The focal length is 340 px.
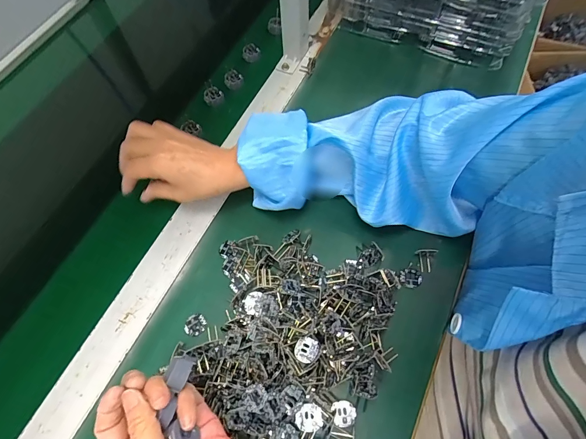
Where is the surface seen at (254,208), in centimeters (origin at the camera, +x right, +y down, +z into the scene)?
(-4.8, -1.3, 42.4)

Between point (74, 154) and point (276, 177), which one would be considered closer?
point (276, 177)

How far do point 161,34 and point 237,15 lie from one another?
0.776ft

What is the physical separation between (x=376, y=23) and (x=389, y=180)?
31.6cm

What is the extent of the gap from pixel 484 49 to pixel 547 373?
17.88 inches

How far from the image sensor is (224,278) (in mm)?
397

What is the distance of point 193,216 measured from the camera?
0.430m

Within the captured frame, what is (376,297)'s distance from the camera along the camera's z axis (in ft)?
1.204

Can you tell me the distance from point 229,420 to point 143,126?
1.063ft

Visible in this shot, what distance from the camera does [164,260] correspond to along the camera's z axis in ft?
1.338

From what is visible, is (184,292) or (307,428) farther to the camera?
(184,292)

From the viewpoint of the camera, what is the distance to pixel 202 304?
38.5 cm

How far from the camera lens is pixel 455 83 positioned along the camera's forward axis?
559 millimetres

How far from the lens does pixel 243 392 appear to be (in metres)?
0.321

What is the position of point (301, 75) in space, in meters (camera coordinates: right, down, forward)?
(0.013, -0.219, 0.528)

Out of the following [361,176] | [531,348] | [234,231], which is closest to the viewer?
[531,348]

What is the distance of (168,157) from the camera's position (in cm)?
36.0

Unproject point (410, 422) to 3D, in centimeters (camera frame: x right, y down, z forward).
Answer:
(11.6, 19.9, 33.0)

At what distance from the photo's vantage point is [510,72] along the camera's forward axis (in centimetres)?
53.2

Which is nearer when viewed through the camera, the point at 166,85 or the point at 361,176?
the point at 361,176

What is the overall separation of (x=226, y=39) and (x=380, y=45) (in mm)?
702

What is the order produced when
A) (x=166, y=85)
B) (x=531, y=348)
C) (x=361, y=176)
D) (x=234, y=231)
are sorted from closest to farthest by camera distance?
(x=531, y=348) < (x=361, y=176) < (x=234, y=231) < (x=166, y=85)

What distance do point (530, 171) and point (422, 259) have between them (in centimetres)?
16.6
